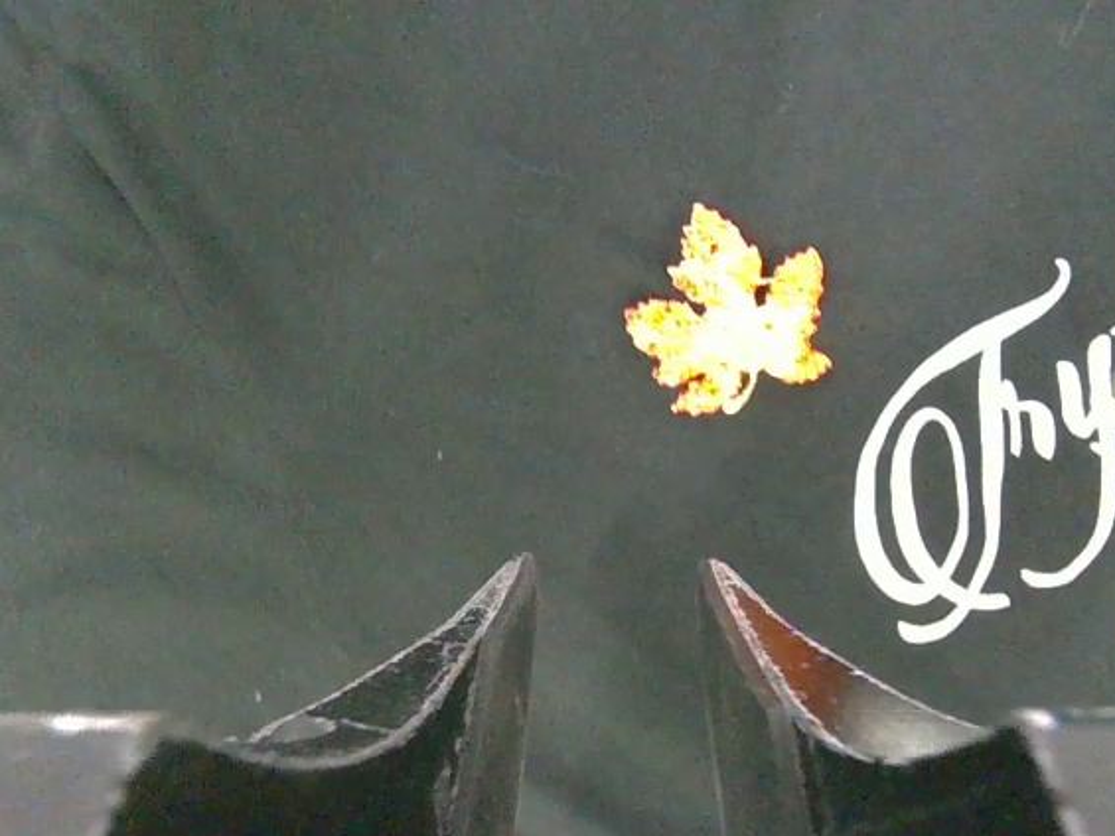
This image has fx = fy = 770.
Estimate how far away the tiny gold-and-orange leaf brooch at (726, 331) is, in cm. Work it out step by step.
Real size ≈ 4.5 cm
Edge pixels: (719, 214), (732, 413)
Apparent size = √((732 - 719)² + (413 - 214)²) = 199 px
Distance from the camera = focal length × real size / apparent size = 770 × 4.5 / 199 = 17.4 cm
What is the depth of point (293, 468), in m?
0.186
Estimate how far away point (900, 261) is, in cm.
17.5
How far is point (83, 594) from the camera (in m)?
0.192
